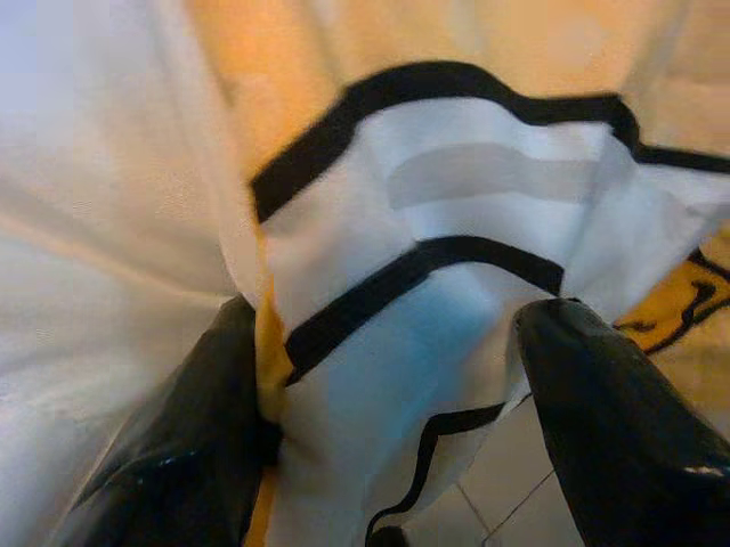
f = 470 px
The direct distance between pixel column 567, row 291 and the blanket near column 434, row 296 works out to 5.2 cm.
The camera is separated from pixel column 431, row 34 by 7.5 cm.
Taking depth into account, pixel column 431, row 34 and pixel column 448, row 277 are 4.0 cm apart.
Going straight from pixel column 446, row 452 to pixel column 185, row 246 covers 7.1 cm.
The picture puts the blanket near column 434, row 296 at a depth of 8.0 cm.
Measured in 3D, the distance from pixel column 321, row 197 to pixel column 595, row 393 is 5.0 cm.
The estimated depth of pixel column 321, row 197 from the camera is 6.9 cm.
The range from the camera to pixel column 595, row 393 is 6.9 cm.
